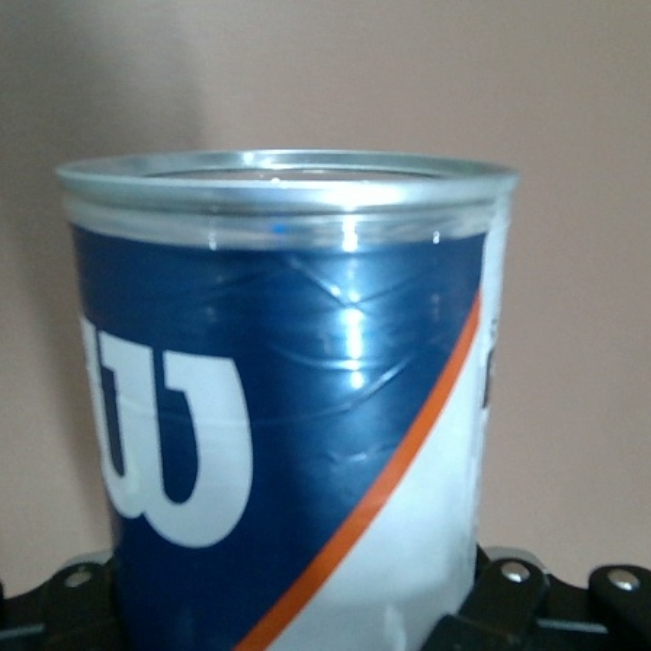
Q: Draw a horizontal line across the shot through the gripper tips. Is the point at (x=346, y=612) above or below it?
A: Below
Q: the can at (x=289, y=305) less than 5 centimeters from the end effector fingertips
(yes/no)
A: No
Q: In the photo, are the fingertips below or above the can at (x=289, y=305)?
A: Below
